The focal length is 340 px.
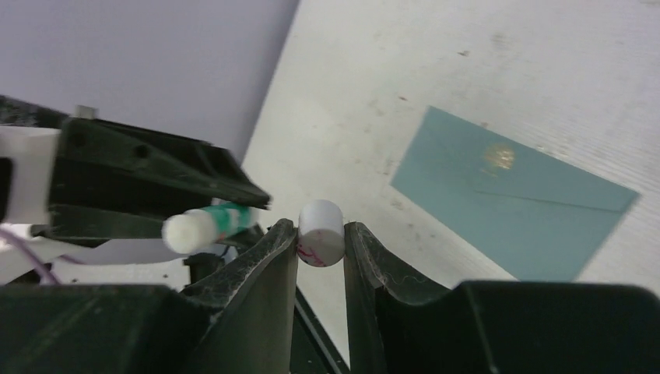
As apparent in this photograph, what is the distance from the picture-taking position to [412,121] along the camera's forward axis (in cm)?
43.0

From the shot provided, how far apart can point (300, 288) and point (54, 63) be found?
1.911ft

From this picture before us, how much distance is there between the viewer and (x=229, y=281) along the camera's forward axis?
0.079 metres

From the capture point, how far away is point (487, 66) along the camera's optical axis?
360 mm

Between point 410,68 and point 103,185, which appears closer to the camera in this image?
point 103,185

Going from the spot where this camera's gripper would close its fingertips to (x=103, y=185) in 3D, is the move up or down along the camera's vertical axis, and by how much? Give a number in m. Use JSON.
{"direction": "up", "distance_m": 0.019}

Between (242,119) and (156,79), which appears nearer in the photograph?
(156,79)

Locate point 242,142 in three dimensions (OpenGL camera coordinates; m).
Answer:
(-0.210, 0.109, -0.836)

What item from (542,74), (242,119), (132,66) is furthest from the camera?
(242,119)

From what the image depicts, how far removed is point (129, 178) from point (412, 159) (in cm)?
31.6

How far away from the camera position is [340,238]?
0.131m

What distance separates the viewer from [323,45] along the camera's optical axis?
0.616 meters

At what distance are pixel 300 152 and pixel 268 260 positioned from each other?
542 mm

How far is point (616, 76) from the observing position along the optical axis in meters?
0.272

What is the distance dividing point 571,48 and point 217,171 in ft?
1.063

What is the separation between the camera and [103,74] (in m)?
0.629

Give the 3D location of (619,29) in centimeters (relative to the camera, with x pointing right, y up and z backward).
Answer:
(24.0, 12.9, -27.4)

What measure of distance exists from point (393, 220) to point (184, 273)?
14.42 inches

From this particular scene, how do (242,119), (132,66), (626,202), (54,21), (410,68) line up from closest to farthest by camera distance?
(626,202) → (410,68) → (54,21) → (132,66) → (242,119)

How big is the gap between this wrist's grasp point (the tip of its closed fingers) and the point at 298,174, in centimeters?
48.0

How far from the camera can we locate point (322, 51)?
2.023 ft

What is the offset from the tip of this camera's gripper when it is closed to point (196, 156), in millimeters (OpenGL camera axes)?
(-89, 39, -87)

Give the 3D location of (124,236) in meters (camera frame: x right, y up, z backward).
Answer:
(-0.125, -0.031, -0.207)

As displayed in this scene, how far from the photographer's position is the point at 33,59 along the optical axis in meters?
0.572

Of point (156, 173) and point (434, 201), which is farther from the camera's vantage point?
point (434, 201)

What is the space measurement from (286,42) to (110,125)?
58.9 cm

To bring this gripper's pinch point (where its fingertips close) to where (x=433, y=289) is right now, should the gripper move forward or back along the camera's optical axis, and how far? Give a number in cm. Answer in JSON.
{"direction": "back", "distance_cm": 7.6}
